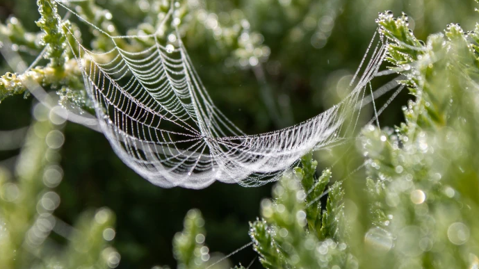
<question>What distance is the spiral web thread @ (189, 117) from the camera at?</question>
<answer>0.252 meters</answer>
